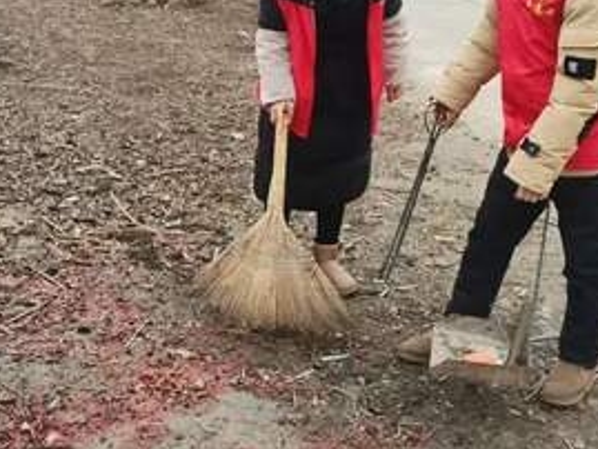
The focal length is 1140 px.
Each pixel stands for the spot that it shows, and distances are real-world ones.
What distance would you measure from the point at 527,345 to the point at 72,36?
6.02m

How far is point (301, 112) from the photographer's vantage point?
358 cm

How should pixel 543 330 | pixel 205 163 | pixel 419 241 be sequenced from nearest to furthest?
pixel 543 330 < pixel 419 241 < pixel 205 163

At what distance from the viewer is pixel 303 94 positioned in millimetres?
3538

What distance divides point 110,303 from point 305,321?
0.68 meters

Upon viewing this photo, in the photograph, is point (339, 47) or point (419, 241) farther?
point (419, 241)

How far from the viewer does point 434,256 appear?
4.53 metres

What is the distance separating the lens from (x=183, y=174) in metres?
5.35

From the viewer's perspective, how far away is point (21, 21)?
9.02 m

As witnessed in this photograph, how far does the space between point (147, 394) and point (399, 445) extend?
72 centimetres

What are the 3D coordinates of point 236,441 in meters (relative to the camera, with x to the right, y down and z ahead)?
(-0.17, 0.57, 3.02)

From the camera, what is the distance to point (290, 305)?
3.58 metres

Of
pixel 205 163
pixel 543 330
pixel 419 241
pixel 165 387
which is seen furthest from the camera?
pixel 205 163

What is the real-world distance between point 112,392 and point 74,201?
1755 mm

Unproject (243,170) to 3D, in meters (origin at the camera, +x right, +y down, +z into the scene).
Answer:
(-0.27, -0.27, 5.52)

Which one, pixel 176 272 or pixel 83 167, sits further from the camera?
pixel 83 167

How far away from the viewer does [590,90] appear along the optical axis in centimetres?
278

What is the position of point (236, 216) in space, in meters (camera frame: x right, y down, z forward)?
(-0.26, -0.03, 4.81)

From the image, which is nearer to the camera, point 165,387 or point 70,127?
point 165,387

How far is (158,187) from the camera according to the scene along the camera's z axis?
511 cm

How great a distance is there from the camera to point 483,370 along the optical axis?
3.22 meters

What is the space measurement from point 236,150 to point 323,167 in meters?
2.20

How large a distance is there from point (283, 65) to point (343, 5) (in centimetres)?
27
